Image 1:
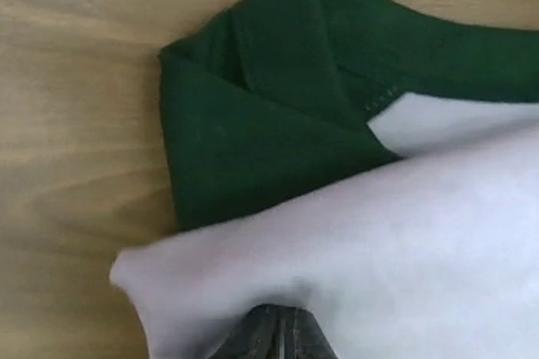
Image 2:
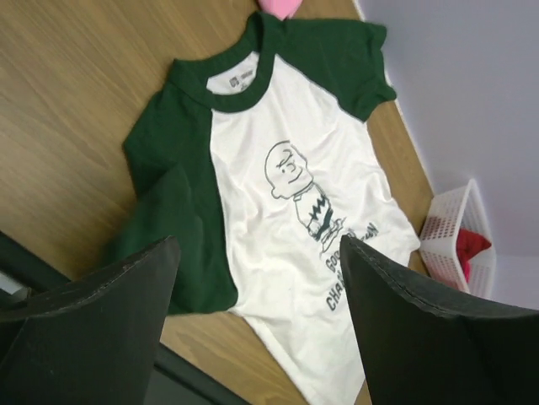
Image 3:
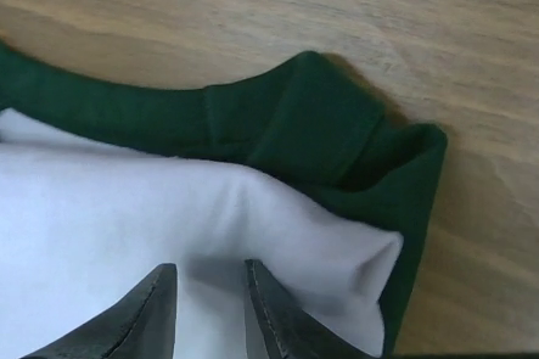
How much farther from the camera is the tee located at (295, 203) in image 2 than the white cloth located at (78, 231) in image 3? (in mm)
349 mm.
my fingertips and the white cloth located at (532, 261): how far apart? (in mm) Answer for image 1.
About 78 mm.
